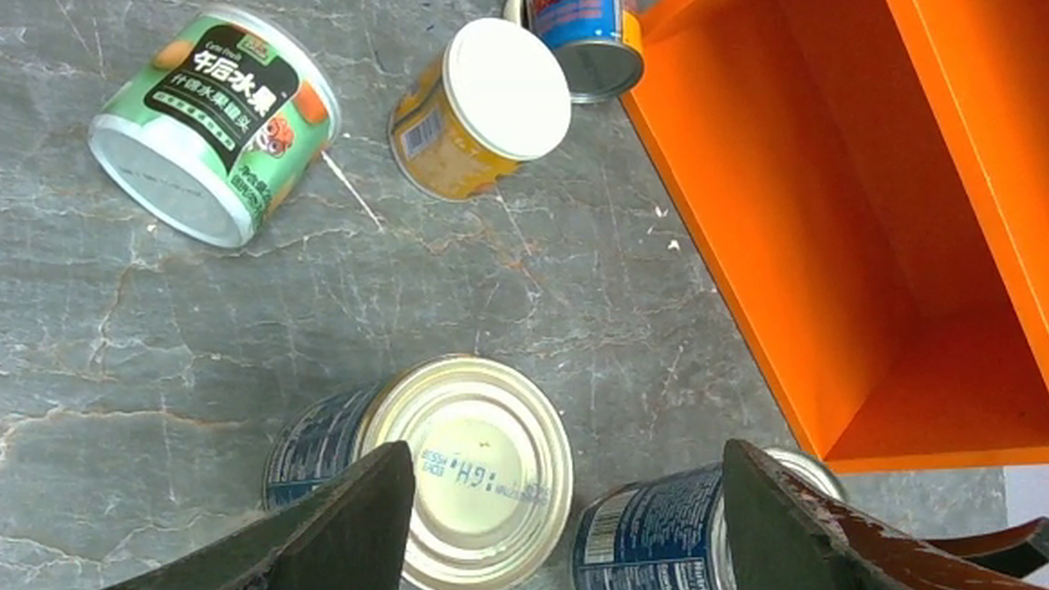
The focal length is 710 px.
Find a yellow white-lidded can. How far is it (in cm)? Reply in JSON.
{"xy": [486, 107], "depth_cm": 31.6}
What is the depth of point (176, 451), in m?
0.28
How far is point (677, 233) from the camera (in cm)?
48.7
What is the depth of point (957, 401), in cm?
50.2
